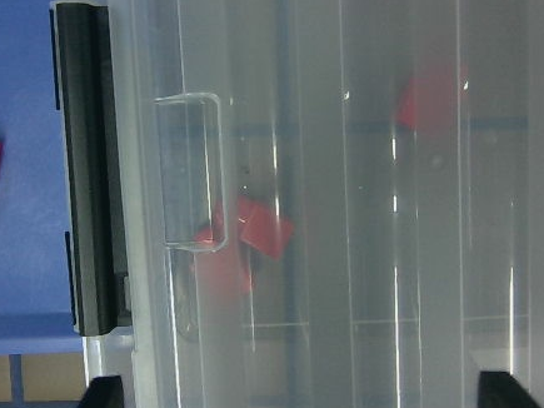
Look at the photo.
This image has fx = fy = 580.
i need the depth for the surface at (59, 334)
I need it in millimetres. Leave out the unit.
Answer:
482
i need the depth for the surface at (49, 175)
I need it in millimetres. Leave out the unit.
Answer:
477
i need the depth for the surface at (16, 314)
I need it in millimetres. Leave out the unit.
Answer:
495
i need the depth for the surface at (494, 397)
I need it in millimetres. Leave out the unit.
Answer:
138
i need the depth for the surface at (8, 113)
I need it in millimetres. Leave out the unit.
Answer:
469
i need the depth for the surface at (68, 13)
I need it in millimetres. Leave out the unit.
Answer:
290
